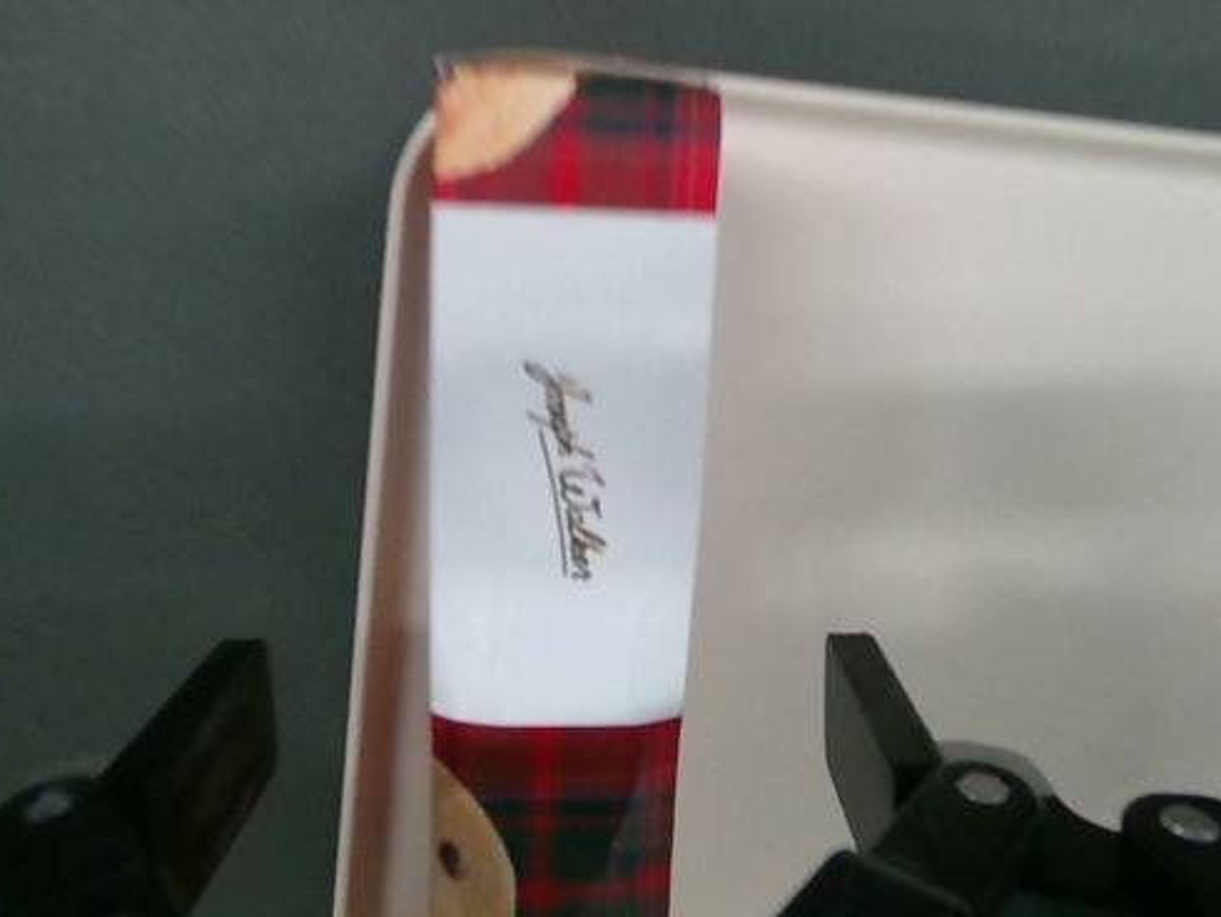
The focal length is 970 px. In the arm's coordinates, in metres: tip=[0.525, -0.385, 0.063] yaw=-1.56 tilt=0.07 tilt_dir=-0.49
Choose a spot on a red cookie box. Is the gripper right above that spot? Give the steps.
Red cookie box: at (566, 522)
Spot straight below the gripper: (540, 641)
Error right in the picture ≈ 0.005 m
Error up in the picture ≈ 0.027 m
Picture right, in the arm's axes = (cos(yaw), sin(yaw)) = (cos(-1.56), sin(-1.56)) = (0.011, -1.000)
Picture up, in the arm's axes = (-sin(yaw), cos(yaw)) = (1.000, 0.011)
Move = error right × picture right + error up × picture up = 0.005 × (0.011, -1.000) + 0.027 × (1.000, 0.011) = (0.027, -0.005) m
Goal = tip + move = (0.525, -0.385) + (0.027, -0.005) = (0.552, -0.390) m
Length of the move = √(0.027² + (-0.005)²) = 0.027 m
Lined up (within 0.02 m)? 0.027 ≥ 0.02, so no
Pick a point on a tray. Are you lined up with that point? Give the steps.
Tray: at (1052, 469)
Spot straight below the gripper: (540, 641)
Error right in the picture ≈ 0.116 m
Error up in the picture ≈ 0.013 m
Picture right, in the arm's axes = (cos(yaw), sin(yaw)) = (cos(-1.56), sin(-1.56)) = (0.011, -1.000)
Picture up, in the arm's axes = (-sin(yaw), cos(yaw)) = (1.000, 0.011)
Move = error right × picture right + error up × picture up = 0.116 × (0.011, -1.000) + 0.013 × (1.000, 0.011) = (0.014, -0.116) m
Goal = tip + move = (0.525, -0.385) + (0.014, -0.116) = (0.539, -0.501) m
Length of the move = √(0.014² + (-0.116)²) = 0.117 m
Lined up (within 0.02 m)? 0.117 ≥ 0.02, so no
